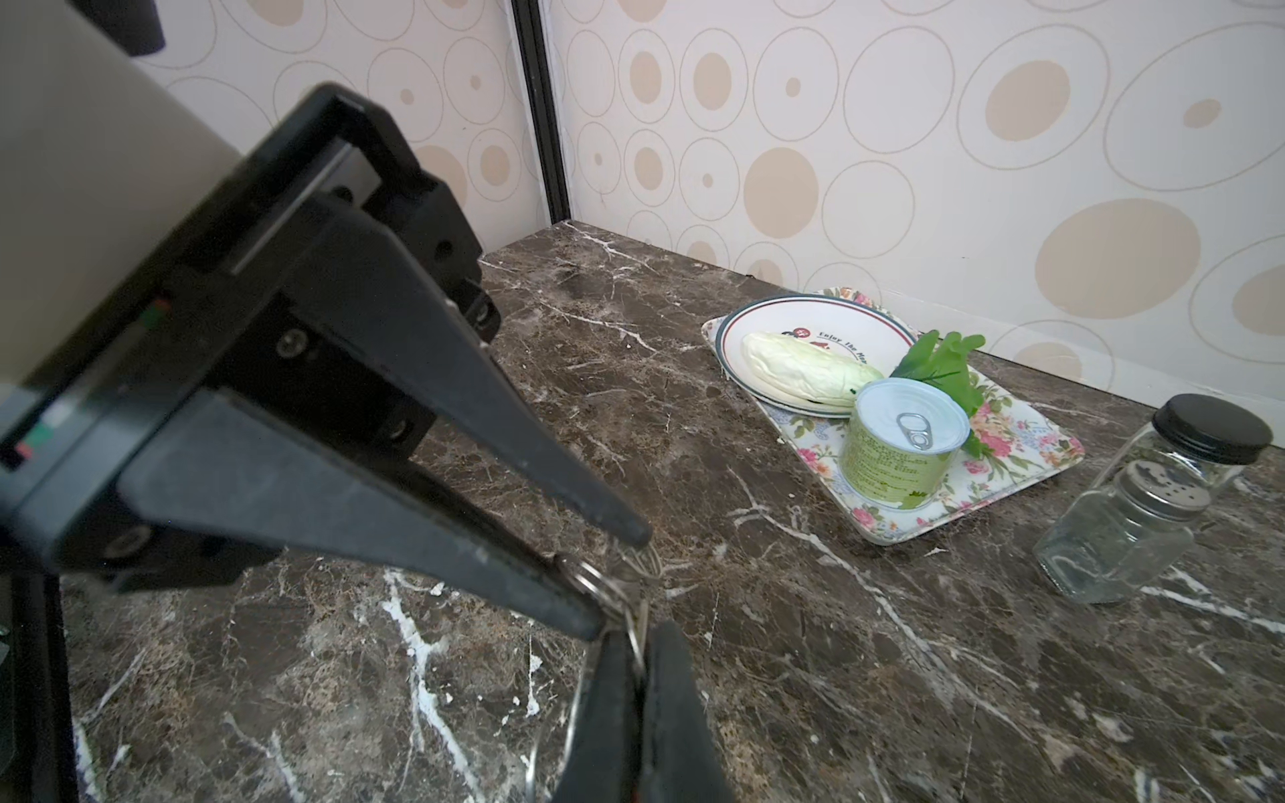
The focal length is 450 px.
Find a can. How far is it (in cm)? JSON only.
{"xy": [907, 425], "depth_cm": 32.2}
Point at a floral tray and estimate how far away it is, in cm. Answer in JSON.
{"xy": [1033, 450], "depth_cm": 37.7}
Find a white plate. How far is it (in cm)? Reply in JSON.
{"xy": [836, 324], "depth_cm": 50.2}
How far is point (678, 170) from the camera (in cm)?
67.2
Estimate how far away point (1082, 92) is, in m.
0.38
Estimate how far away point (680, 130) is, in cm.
63.8
